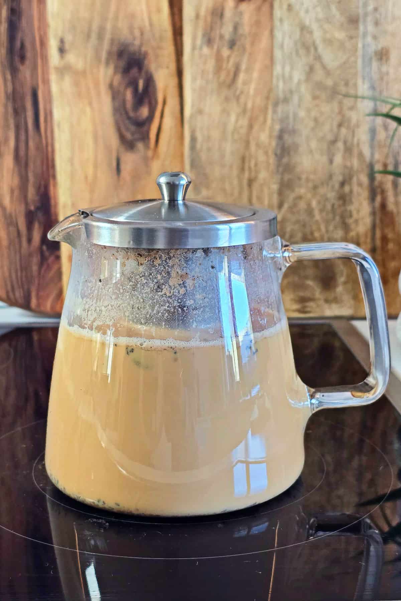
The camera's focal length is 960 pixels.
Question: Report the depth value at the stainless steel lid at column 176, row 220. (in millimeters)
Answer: 492 millimeters

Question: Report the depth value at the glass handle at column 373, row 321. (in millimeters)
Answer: 547 millimeters

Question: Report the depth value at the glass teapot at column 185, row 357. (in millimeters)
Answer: 490 millimeters

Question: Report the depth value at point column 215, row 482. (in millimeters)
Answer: 504 millimeters

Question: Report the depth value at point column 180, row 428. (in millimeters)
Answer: 494 millimeters

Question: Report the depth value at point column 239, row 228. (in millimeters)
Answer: 495 millimeters

